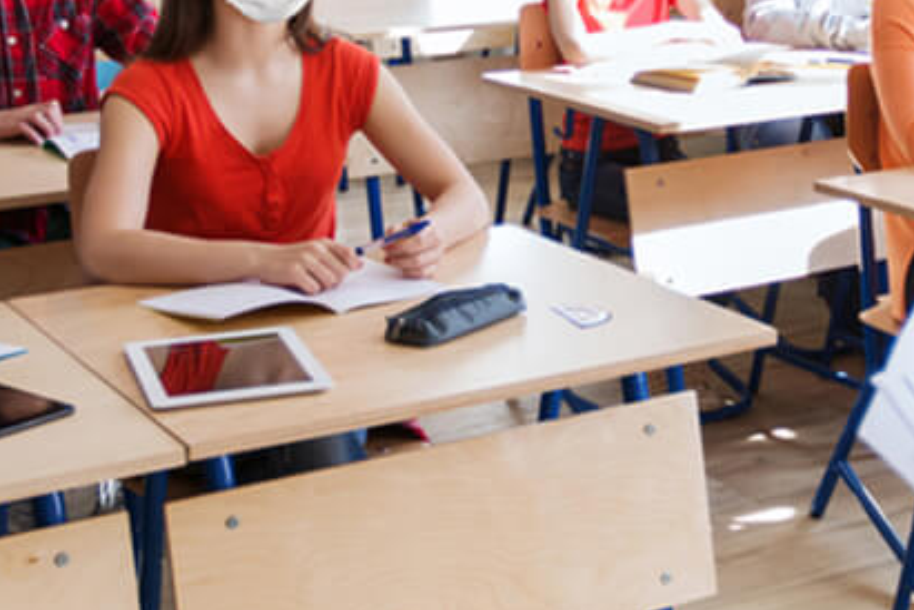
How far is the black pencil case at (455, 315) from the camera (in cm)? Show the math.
Endpoints: (384, 339), (521, 290)
Actual size ≈ 16.7 cm
Apparent size = √((521 - 384)² + (339 - 290)²) = 145 px
Focal length ≈ 1690 px
Depth = focal length × actual size / apparent size = 1690 × 16.7 / 145 = 194.6 cm
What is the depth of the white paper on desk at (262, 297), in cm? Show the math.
Endpoints: (167, 314), (420, 278)
Actual size ≈ 31.4 cm
Apparent size = √((420 - 167)² + (314 - 278)²) = 256 px
Depth = focal length × actual size / apparent size = 1690 × 31.4 / 256 = 207.3 cm
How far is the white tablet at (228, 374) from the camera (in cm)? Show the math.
Endpoints: (134, 378), (315, 358)
Actual size ≈ 19.7 cm
Apparent size = √((315 - 134)² + (378 - 358)²) = 182 px
Depth = focal length × actual size / apparent size = 1690 × 19.7 / 182 = 182.9 cm
